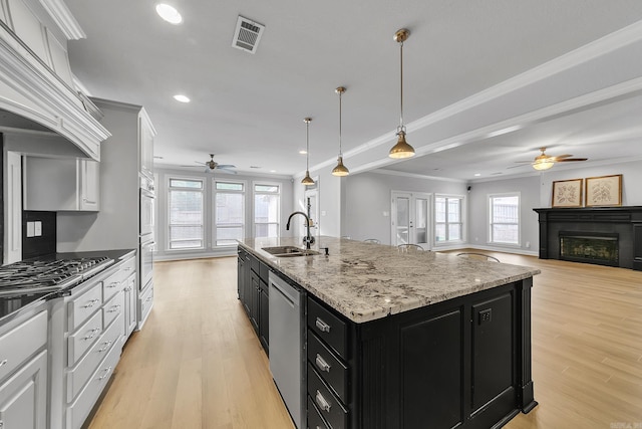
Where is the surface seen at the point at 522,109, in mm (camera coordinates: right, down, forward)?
(2120, -1110, 2609)

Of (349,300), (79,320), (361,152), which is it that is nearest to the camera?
(349,300)

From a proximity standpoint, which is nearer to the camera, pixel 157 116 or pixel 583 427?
pixel 583 427

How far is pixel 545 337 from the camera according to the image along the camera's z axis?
2627 mm

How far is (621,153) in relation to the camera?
18.1ft

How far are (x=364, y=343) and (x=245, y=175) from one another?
7840 mm

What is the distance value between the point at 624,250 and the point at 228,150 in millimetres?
9574

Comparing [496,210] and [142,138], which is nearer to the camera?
[142,138]

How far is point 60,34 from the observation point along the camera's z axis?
6.11 ft

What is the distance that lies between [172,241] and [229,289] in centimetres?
402

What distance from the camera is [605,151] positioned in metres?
5.36

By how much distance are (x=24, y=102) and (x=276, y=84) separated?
204 cm

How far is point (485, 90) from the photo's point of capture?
2885 millimetres

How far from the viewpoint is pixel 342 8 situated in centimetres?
177

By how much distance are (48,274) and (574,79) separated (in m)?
4.27

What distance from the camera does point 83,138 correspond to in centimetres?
183

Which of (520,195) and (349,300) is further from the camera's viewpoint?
(520,195)

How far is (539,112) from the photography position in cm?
245

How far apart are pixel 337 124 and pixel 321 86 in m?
1.17

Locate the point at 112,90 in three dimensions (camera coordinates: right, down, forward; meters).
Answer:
(-2.43, -1.44, 2.89)

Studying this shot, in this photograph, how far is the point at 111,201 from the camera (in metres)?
2.57

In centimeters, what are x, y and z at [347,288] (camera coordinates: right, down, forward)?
(14, 38, 127)

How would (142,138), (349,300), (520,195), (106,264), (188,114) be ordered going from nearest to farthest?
(349,300)
(106,264)
(142,138)
(188,114)
(520,195)
